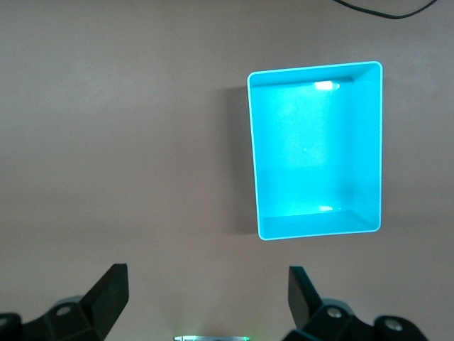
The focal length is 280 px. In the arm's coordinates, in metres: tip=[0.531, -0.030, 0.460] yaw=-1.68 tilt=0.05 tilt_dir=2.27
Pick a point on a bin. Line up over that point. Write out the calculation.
Bin: pixel (316, 226)
Where the gripper would land: (228, 167)
Gap right in the picture ≈ 0.177 m
Gap up in the picture ≈ -0.111 m
Picture right, in the arm's axes = (cos(yaw), sin(yaw)) = (cos(-1.68), sin(-1.68)) = (-0.109, -0.994)
Picture up, in the arm's axes = (-sin(yaw), cos(yaw)) = (0.994, -0.109)
Move = gap right × picture right + gap up × picture up = 0.177 × (-0.109, -0.994) + (-0.111) × (0.994, -0.109) = (-0.130, -0.164) m
New position = tip + move = (0.531, -0.030) + (-0.130, -0.164) = (0.401, -0.194) m
Distance to move = √((-0.130)² + (-0.164)²) = 0.209 m
Lined up before moving (within 0.02 m)? 0.209 ≥ 0.02, so no
